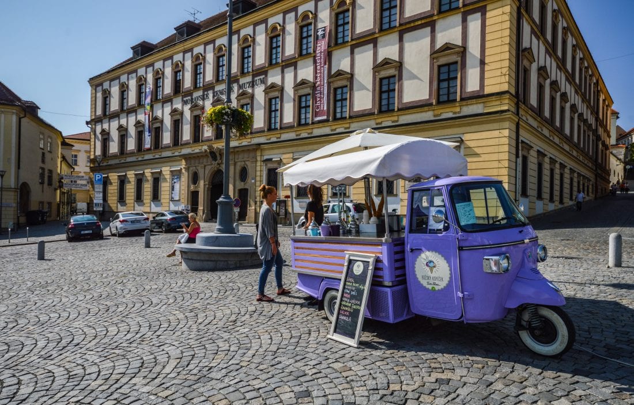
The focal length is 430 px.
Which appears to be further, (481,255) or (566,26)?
(566,26)

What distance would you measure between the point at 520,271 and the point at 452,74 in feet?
62.3

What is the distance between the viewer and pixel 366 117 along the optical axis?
81.1ft

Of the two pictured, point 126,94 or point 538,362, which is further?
point 126,94

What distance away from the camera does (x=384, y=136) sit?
22.1ft

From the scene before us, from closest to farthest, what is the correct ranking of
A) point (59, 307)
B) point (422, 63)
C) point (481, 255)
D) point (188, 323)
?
point (481, 255), point (188, 323), point (59, 307), point (422, 63)

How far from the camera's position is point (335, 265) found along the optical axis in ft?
19.0

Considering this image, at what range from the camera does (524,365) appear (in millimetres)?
4242

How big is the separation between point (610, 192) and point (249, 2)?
1878 inches

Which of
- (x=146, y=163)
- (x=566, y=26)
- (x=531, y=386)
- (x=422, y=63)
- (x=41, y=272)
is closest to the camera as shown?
(x=531, y=386)

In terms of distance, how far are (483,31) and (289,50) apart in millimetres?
13169

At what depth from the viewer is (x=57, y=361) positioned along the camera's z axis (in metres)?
4.66

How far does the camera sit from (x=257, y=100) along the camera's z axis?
1220 inches

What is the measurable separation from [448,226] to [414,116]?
19.2 metres

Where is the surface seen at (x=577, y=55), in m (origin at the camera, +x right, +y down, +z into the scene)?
(21.29, -12.02, 34.91)

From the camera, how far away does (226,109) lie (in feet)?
40.1

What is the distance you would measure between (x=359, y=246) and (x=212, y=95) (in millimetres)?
31312

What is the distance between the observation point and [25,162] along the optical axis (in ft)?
130

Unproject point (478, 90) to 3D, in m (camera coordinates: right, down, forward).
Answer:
(7.86, -5.47, 20.75)

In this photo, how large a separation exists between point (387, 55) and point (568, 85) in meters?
17.1

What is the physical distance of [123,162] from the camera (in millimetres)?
42906

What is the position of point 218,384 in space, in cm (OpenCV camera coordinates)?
(-91, 169, 396)
